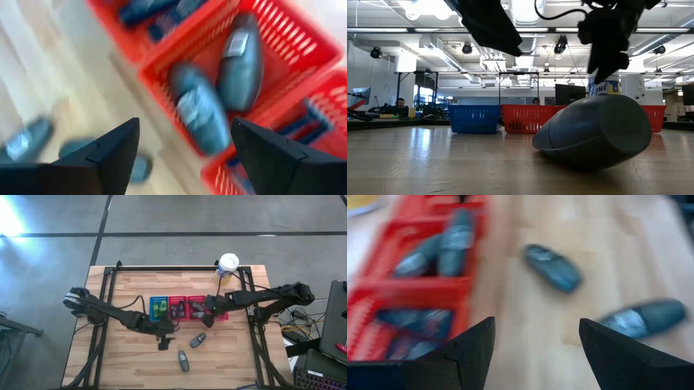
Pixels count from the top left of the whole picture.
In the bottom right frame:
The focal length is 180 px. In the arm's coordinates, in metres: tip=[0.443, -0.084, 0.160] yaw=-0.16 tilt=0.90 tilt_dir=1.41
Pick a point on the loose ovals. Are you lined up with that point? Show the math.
Loose ovals: at (553, 267)
Spot straight below the gripper: (529, 364)
Gap right in the picture ~ 0.033 m
Gap up in the picture ~ 0.119 m
Picture right, in the arm's axes = (cos(yaw), sin(yaw)) = (cos(-0.16), sin(-0.16)) = (0.987, -0.159)
Picture up, in the arm's axes = (-sin(yaw), cos(yaw)) = (0.159, 0.987)
Move = gap right * picture right + gap up * picture up = 0.033 * (0.987, -0.159) + 0.119 * (0.159, 0.987) = (0.051, 0.112) m
Goal = tip + move = (0.443, -0.084) + (0.051, 0.112) = (0.494, 0.028) m
Length of the move = sqrt(0.051**2 + 0.112**2) = 0.123 m
Lined up (within 0.02 m)? 0.123 >= 0.02, so no
